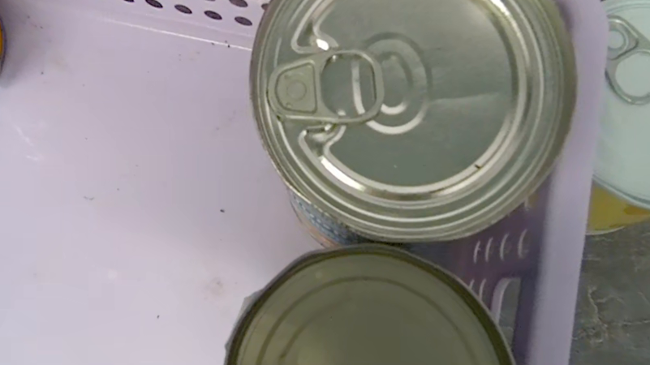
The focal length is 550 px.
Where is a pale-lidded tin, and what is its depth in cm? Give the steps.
Position in the image: (413, 49)
Opposite edges: (251, 82), (574, 82)
Span in the image = 574 - 251 = 323 px
Actual span ≈ 8.4 cm
Distance from the camera = focal length * actual span / span in the image = 550 * 8.4 / 323 = 14.3 cm
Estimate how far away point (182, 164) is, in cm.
26.0
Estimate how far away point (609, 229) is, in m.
0.23
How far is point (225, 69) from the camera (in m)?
0.27
